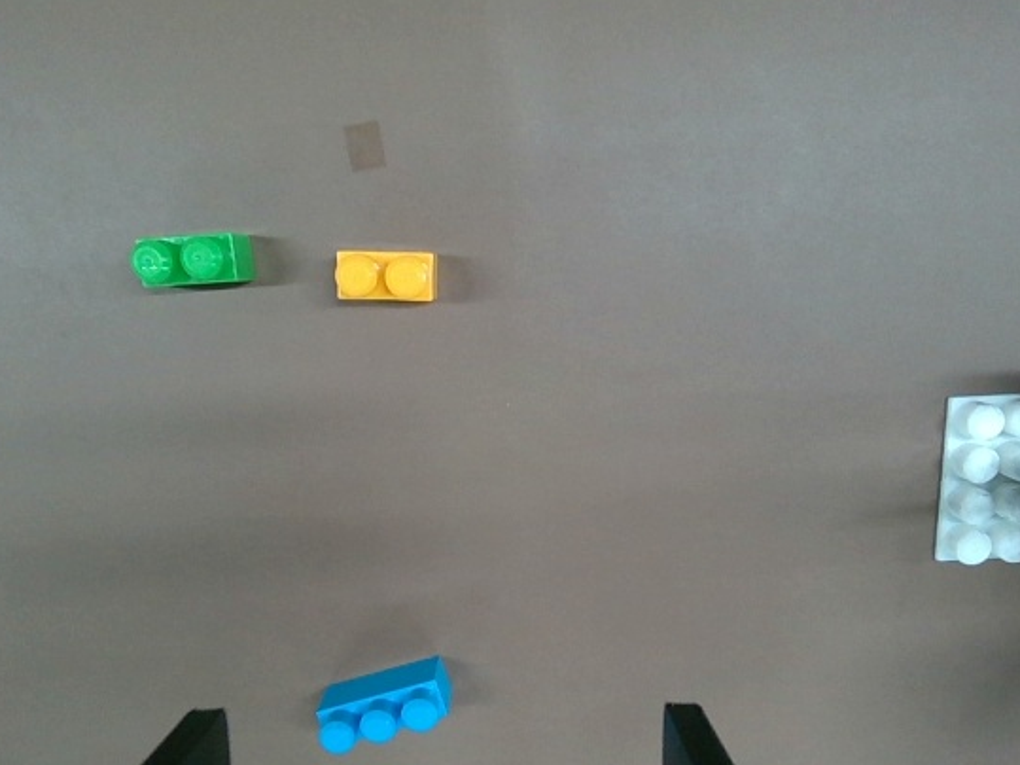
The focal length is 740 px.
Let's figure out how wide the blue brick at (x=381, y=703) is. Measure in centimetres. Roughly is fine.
5
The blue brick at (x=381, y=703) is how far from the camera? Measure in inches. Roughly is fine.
22
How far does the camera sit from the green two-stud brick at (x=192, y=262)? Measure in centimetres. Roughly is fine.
46
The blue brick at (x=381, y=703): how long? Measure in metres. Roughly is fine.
0.10
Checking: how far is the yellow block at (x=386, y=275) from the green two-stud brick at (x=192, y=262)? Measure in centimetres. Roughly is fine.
12
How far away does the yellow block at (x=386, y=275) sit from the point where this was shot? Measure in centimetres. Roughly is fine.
47
